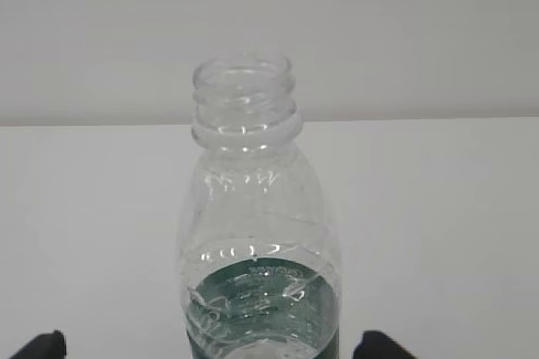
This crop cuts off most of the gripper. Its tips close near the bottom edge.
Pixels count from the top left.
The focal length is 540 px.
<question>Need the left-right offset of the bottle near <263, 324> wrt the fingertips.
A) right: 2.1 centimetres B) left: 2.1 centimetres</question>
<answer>A)</answer>
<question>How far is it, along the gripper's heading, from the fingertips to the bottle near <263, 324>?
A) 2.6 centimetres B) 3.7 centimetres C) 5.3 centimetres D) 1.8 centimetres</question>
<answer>C)</answer>
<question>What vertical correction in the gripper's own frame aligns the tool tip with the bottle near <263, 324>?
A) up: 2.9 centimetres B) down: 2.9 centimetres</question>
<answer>B)</answer>
